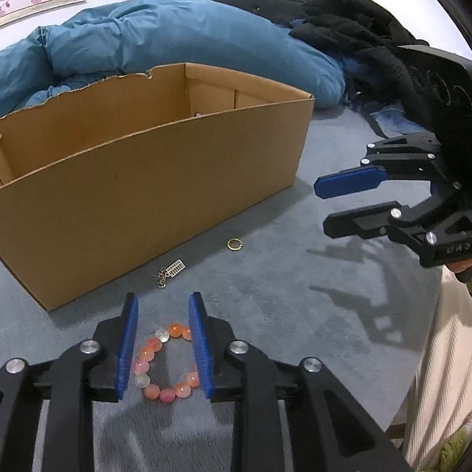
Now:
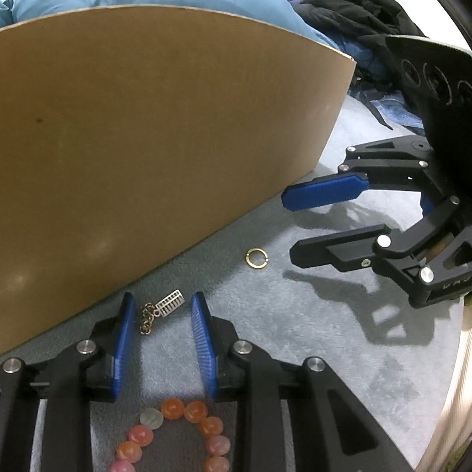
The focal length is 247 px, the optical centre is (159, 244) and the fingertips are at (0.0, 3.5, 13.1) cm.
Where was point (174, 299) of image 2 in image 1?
[178, 265]
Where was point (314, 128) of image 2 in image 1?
[286, 153]
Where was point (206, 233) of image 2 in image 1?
[202, 229]
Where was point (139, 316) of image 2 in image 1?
[157, 277]
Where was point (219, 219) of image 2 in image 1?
[210, 219]
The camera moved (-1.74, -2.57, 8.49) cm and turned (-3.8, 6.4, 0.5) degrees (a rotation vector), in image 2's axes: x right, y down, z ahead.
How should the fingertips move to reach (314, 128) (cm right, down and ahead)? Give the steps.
Same point in image 1: (286, 153)
Lens distortion: too large to triangulate
Depth by eye ≈ 12.2 cm
Right of the camera ≈ 9.9 cm
Down from the camera ≈ -7.4 cm
Offset = (right, down, depth) − fingertips = (9.9, -7.4, 12.2) − (0.0, 3.5, 13.1) = (9.9, -10.9, -0.9) cm
Between the fingers? no
